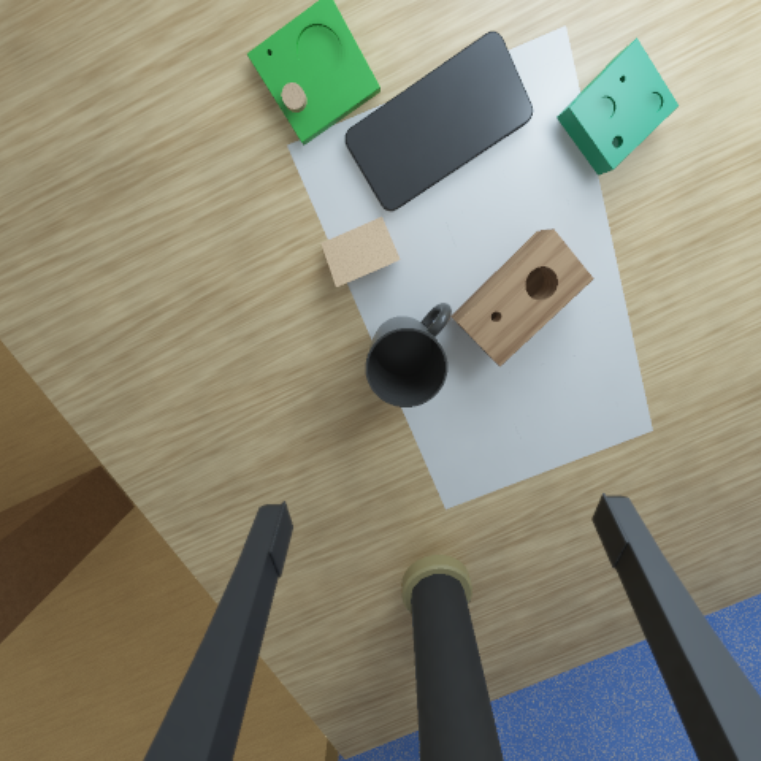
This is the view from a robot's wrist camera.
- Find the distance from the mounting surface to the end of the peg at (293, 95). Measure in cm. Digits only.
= 0.9
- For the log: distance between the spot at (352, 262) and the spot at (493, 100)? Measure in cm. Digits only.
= 18.9
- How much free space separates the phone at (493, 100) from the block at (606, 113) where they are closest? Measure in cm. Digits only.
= 2.4
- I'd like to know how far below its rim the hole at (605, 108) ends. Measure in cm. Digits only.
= 0.3
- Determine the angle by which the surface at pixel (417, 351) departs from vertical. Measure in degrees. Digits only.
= 90
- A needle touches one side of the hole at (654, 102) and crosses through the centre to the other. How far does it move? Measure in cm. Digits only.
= 1.6
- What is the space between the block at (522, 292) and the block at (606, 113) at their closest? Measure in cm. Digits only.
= 7.5
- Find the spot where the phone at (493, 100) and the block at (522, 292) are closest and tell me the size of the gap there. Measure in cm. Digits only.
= 8.8
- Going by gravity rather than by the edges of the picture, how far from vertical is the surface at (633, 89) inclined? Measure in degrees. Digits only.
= 89
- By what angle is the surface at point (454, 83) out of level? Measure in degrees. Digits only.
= 0
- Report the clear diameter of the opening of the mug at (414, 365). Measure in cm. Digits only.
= 6.6
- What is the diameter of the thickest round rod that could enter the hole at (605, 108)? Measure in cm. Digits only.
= 1.8
